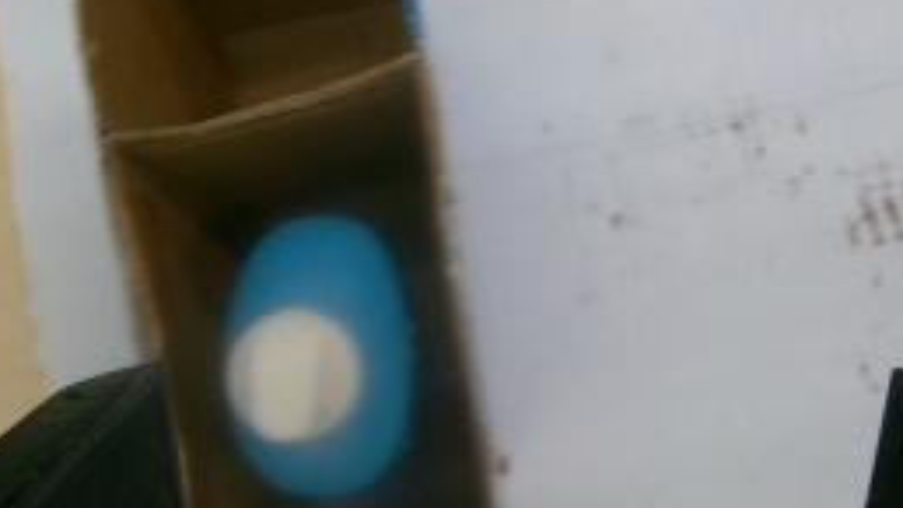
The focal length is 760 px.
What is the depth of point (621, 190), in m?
0.381
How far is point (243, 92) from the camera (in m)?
0.379
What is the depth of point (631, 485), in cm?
38.2
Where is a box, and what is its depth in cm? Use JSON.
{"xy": [257, 64], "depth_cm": 37.9}
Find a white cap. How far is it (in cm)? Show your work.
Pixel: (292, 355)
Edge pixels: (247, 423), (341, 328)
Size in the image = √((341 - 247)² + (423 - 328)²) = 134 px
Physical size ≈ 3.3 cm
Distance = focal length · physical size / size in the image = 760 · 3.3 / 134 = 18.7 cm
